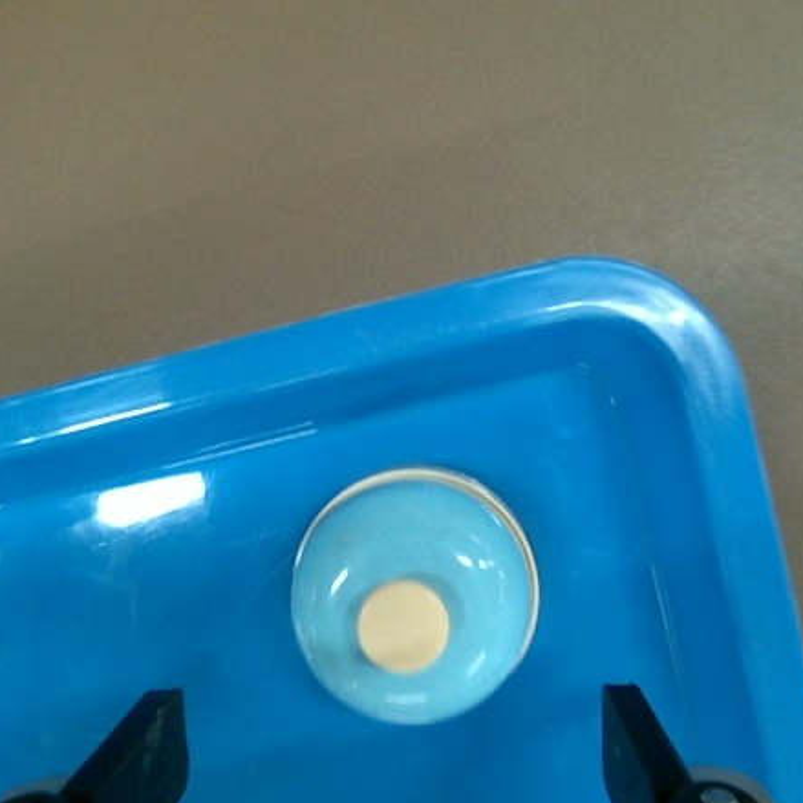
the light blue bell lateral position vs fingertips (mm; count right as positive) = 5
